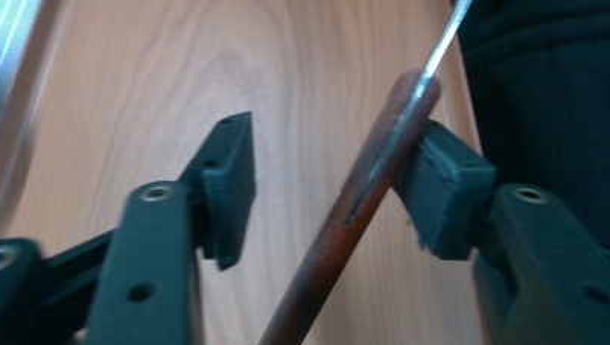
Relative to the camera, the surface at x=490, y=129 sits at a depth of 17 cm.
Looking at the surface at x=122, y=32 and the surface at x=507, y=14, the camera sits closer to the surface at x=507, y=14.
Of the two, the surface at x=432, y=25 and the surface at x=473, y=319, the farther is the surface at x=432, y=25.
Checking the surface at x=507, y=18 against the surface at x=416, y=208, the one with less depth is the surface at x=416, y=208.
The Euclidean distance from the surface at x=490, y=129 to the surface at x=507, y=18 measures 6 cm.
